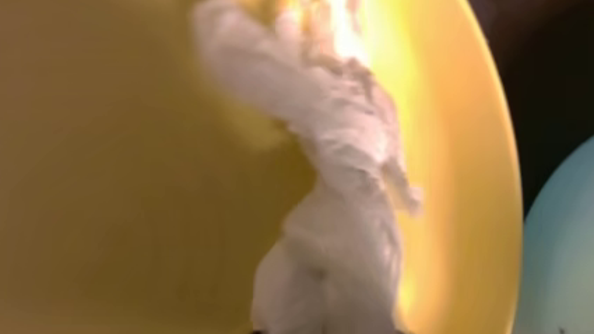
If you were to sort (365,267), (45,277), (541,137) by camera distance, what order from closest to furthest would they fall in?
1. (365,267)
2. (45,277)
3. (541,137)

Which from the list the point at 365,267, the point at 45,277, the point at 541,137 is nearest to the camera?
the point at 365,267

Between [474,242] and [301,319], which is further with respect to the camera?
[474,242]

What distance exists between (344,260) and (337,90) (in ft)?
0.11

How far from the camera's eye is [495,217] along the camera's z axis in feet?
0.32

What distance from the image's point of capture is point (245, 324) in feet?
0.34

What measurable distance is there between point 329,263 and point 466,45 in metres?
0.06

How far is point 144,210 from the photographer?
0.10 meters

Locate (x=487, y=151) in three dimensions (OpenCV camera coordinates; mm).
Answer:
(42, -3, 98)

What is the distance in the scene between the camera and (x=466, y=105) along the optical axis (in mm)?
99

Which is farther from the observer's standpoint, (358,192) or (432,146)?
(432,146)

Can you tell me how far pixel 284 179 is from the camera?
103 millimetres

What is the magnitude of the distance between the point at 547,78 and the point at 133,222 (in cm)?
11.3

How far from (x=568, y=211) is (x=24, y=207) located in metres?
0.12

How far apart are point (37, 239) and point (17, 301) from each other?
0.044ft

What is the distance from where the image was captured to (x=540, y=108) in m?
0.12

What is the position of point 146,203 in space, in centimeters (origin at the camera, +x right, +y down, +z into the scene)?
(-3.3, 0.8, 10.1)

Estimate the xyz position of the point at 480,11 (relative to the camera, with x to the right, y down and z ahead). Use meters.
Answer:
(0.048, -0.041, 0.119)

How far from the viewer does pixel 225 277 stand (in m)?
0.10

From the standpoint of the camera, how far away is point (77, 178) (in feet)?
0.32

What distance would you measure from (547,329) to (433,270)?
2.8cm

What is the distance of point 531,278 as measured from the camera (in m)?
0.10

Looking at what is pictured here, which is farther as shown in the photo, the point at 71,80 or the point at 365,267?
the point at 71,80
